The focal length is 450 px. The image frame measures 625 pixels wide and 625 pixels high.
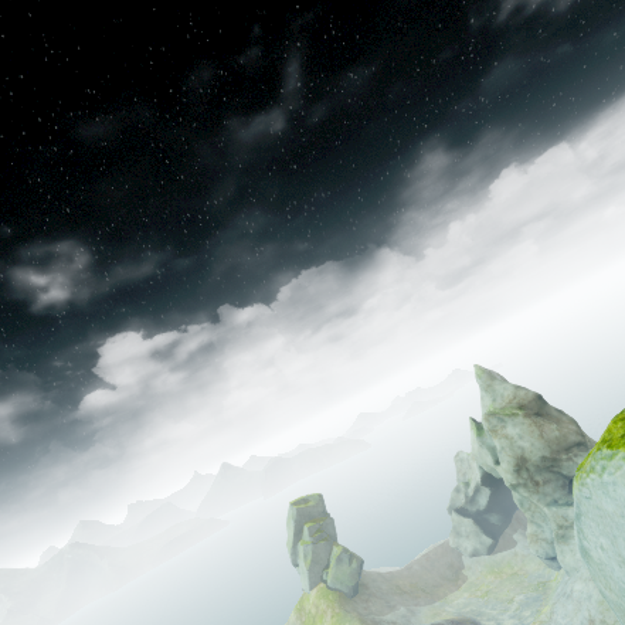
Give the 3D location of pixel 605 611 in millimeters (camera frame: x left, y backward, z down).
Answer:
(-31871, -47512, 32876)

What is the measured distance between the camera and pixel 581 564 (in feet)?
178

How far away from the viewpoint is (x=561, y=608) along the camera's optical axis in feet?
169

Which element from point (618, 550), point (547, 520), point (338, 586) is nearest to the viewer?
point (618, 550)

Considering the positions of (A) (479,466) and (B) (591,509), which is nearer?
(B) (591,509)

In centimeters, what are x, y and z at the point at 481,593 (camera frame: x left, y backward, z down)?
(-2611, -6687, 4393)

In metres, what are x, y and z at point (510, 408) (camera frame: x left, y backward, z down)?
(-28.77, -66.70, 14.71)

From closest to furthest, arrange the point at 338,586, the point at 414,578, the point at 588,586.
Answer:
the point at 588,586
the point at 338,586
the point at 414,578

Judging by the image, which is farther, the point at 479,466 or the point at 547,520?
the point at 479,466

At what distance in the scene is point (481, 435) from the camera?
7227 centimetres

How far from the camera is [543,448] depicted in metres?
63.1

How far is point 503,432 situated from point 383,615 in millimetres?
33919

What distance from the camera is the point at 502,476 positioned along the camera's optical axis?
65.6 metres

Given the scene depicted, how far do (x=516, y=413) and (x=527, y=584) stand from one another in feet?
82.9

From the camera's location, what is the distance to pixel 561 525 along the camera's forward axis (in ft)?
189

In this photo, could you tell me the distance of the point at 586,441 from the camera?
64.1 meters

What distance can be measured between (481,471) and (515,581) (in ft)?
55.3

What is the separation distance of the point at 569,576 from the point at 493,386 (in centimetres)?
2648

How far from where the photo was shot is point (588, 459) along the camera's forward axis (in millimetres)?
2810

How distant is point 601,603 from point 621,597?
62639 millimetres

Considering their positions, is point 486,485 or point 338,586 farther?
point 486,485

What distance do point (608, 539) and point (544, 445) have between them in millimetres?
70043

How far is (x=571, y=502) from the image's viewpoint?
60.0 m
